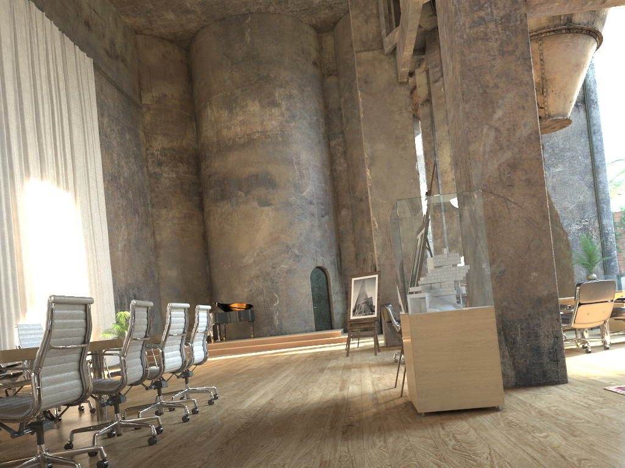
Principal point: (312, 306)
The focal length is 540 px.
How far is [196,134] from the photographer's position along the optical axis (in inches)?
809

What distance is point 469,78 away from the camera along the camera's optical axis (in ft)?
15.3

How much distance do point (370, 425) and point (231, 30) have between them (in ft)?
60.9

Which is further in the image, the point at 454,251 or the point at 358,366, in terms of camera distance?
the point at 454,251

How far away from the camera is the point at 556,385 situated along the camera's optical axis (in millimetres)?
4506

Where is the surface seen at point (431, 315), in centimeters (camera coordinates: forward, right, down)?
(376, 83, 7)

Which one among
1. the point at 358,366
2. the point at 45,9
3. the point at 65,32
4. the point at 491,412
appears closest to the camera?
the point at 491,412

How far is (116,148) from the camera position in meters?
16.6

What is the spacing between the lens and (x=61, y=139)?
1296 cm

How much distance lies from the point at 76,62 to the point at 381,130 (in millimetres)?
8562

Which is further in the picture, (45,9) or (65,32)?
(65,32)

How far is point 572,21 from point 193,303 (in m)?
14.7

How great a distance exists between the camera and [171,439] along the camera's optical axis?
12.7 feet

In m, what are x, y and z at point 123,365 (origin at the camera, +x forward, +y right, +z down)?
(3.63, -1.28, 0.40)

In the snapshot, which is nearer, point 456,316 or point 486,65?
point 456,316

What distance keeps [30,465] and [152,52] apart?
19791mm

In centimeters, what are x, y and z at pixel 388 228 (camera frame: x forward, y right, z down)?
(1162, 165, -170)

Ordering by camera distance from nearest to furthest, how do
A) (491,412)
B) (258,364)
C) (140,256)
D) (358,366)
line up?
1. (491,412)
2. (358,366)
3. (258,364)
4. (140,256)

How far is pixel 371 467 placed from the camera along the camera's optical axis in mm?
2648

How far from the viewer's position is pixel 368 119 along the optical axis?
1169 centimetres

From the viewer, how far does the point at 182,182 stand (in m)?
19.7

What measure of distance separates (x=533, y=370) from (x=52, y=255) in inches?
427

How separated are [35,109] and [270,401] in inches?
411
